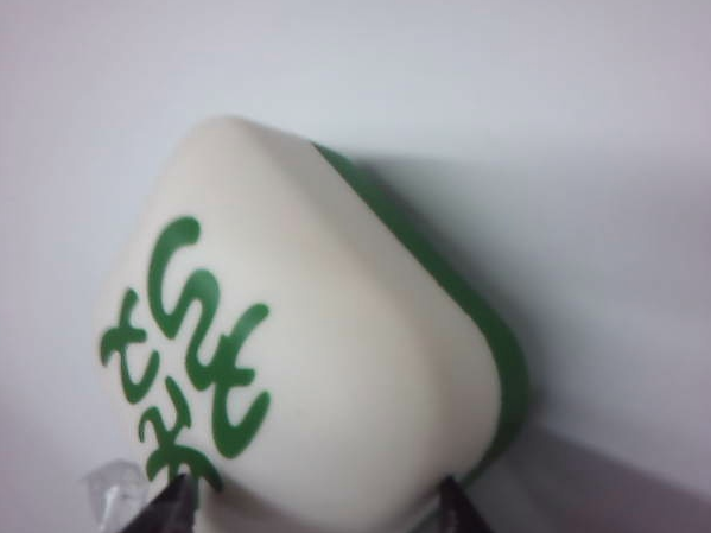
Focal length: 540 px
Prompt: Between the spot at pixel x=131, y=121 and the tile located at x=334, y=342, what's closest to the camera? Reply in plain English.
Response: It's the tile located at x=334, y=342.

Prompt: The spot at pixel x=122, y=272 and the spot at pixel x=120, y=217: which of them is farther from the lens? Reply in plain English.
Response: The spot at pixel x=120, y=217 is the farther one.

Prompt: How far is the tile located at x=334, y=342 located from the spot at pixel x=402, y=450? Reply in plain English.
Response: Roughly 22 millimetres.

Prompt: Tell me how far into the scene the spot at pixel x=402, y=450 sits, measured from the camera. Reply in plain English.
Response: Close to 93 millimetres.

